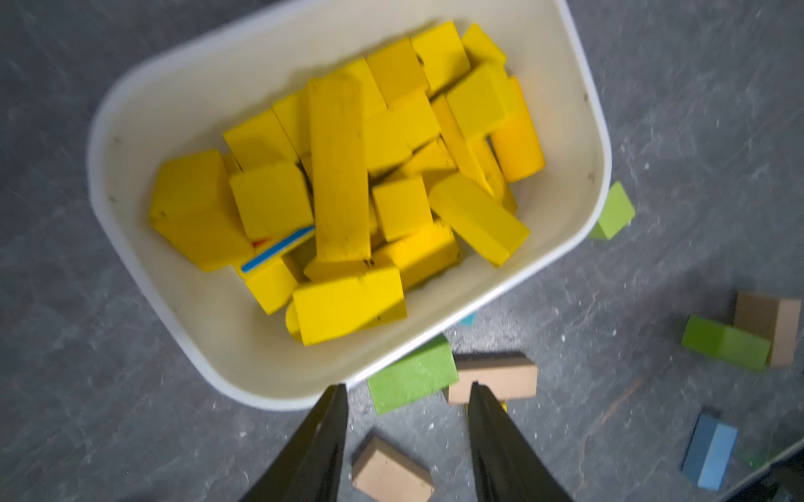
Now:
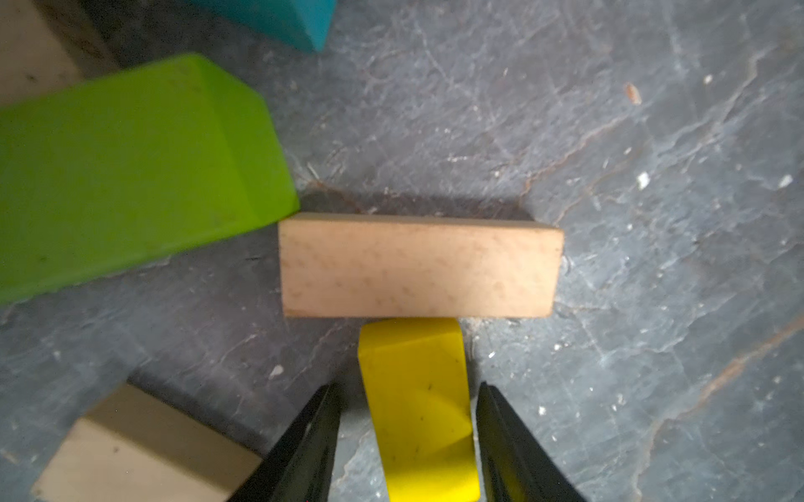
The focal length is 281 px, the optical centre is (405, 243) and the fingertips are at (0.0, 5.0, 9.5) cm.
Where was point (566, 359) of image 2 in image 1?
[543, 411]
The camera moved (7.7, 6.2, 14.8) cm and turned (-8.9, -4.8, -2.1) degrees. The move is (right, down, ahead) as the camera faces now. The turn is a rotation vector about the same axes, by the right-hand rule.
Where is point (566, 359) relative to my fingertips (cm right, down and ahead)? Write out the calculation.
Same point in image 1: (543, 411)
Lens distortion: small, but non-square pixels can throw off triangulation
Depth ≈ 9.8 cm
Right of the camera ≈ 5.6 cm
Down from the camera ≈ 3.8 cm
From the fingertips = (right, down, depth) - fingertips = (5.6, 3.8, 9.8) - (0.0, 5.0, 9.5) = (5.6, -1.2, 0.3) cm
Between the fingers? no
